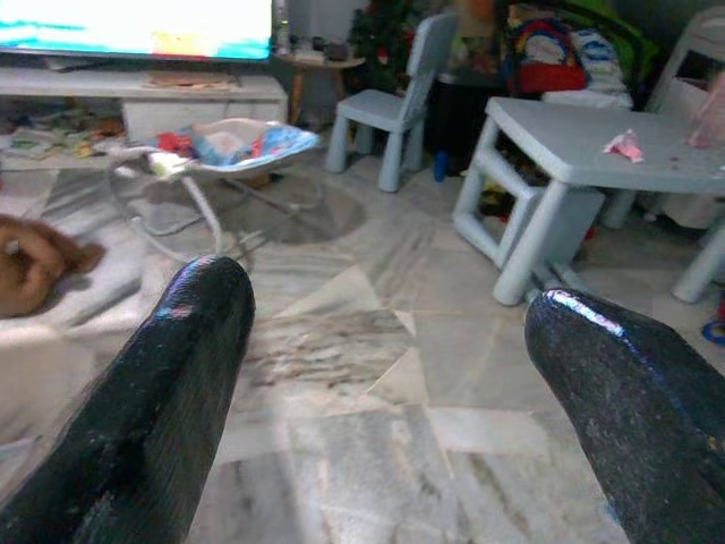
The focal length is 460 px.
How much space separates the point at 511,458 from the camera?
0.994 m

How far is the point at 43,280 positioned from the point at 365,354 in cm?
78.1

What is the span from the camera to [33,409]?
0.910 meters

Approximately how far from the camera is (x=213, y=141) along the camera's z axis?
1544 millimetres

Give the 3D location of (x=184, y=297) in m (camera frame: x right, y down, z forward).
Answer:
(-0.031, 0.005, 0.079)

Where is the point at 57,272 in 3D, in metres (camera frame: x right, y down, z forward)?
(-0.753, 0.005, 1.115)

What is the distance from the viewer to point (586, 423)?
8.2 centimetres

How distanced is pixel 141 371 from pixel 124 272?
1352mm

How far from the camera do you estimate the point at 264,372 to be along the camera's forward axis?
1.068 m

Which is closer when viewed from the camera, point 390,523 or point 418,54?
point 390,523

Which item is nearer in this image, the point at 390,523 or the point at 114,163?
the point at 390,523

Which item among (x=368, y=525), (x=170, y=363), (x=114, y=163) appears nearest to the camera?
(x=170, y=363)

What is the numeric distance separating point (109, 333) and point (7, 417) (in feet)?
0.830

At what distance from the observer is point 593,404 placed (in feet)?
0.261

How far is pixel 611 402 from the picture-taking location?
0.075m

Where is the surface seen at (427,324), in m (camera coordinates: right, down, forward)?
(0.163, 0.148, 1.271)

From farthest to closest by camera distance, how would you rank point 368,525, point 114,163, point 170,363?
1. point 114,163
2. point 368,525
3. point 170,363

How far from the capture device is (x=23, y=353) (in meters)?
1.006

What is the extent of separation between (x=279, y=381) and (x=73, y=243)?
2.184 ft

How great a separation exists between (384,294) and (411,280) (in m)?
0.114

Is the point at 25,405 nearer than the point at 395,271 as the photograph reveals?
Yes

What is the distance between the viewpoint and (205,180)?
1197mm

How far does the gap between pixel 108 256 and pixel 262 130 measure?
582mm
